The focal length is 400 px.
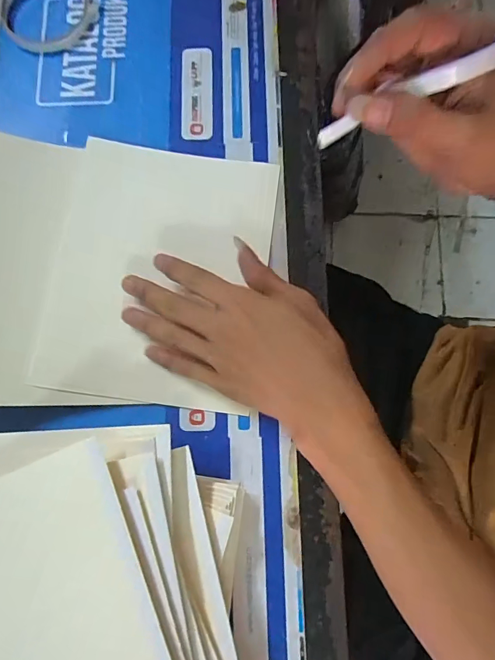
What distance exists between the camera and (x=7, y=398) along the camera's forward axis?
27.7cm

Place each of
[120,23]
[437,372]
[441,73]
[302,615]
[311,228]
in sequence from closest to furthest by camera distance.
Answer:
[441,73] < [302,615] < [311,228] < [120,23] < [437,372]

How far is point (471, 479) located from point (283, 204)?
0.32 metres

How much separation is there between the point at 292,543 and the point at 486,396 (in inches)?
10.56

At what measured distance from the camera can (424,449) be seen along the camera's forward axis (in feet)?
1.42

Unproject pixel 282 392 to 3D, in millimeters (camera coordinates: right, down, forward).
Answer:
(21, 39, 248)

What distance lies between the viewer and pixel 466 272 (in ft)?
3.75

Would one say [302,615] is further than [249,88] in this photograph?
No

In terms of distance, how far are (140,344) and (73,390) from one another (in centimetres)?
6.0

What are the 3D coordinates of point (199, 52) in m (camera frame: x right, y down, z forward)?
(-0.044, -0.247, 0.377)

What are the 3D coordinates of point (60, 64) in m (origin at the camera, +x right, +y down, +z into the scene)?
(-0.171, -0.240, 0.377)

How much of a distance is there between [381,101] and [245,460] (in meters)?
0.24

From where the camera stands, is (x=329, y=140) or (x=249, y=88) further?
(x=249, y=88)

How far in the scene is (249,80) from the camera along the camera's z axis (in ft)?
1.23

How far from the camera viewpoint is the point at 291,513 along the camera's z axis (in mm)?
281

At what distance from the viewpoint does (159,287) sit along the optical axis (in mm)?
295

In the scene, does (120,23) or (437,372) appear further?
(437,372)

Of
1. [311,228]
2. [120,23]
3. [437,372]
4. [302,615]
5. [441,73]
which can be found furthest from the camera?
[437,372]

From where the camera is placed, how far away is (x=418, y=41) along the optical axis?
0.23 meters

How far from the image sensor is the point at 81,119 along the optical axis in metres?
0.36

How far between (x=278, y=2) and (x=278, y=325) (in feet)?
1.10

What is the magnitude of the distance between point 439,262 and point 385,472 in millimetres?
1036

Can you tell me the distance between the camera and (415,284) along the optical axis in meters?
1.15
